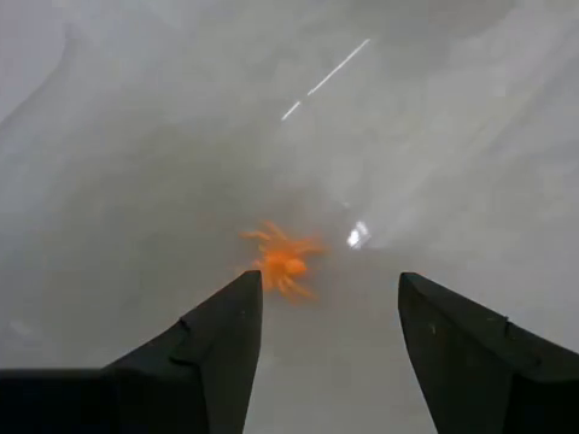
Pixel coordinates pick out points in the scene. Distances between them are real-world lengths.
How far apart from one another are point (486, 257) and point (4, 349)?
0.603ft

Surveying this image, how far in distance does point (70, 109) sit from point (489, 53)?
0.163 meters

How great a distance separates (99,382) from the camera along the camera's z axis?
35 mm

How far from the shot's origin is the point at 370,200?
15.1 centimetres

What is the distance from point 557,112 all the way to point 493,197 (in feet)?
0.148

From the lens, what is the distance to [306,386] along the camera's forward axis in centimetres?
14.8

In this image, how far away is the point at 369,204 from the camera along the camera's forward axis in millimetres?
151

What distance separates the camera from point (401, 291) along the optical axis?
0.104m

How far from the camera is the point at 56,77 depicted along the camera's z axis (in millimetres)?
142

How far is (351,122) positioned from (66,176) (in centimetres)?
10.7

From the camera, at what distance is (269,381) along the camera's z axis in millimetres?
146

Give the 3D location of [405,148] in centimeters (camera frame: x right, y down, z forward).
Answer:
(4.6, -2.7, 15.2)

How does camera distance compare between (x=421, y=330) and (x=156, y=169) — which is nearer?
(x=421, y=330)

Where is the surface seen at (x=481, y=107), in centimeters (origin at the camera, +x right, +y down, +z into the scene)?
(7.7, -4.4, 15.5)

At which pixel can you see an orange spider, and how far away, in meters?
[284, 259], 0.147 meters

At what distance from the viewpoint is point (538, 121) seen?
157 mm
